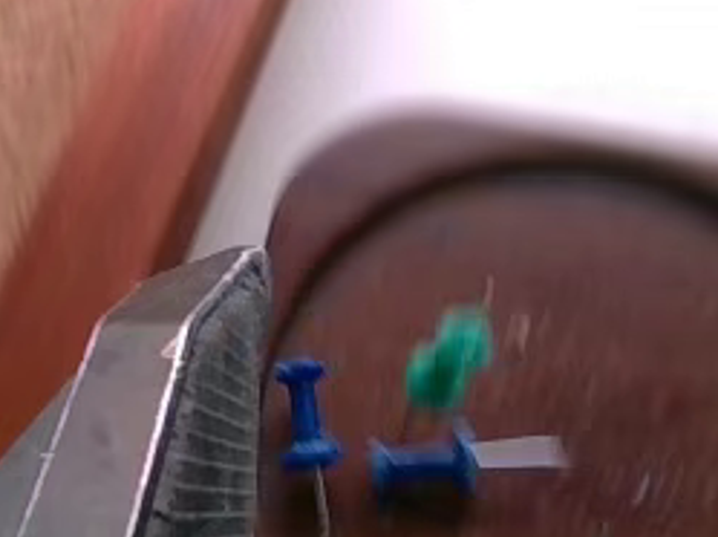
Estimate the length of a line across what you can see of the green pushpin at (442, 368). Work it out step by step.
Real size ~ 1.6 cm
Edges: (415, 409), (482, 312)
Size in pixels = sqrt((482 - 415)**2 + (409 - 312)**2) = 118 px
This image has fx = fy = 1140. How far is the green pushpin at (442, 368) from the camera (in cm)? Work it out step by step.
Distance from the camera = focal length * real size / size in pixels = 1140 * 1.6 / 118 = 15.5 cm
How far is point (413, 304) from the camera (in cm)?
14.6
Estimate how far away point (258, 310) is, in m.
0.105
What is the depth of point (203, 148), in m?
0.158
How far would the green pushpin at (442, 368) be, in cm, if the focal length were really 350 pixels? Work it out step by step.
Distance from the camera = focal length * real size / size in pixels = 350 * 1.6 / 118 = 4.7 cm
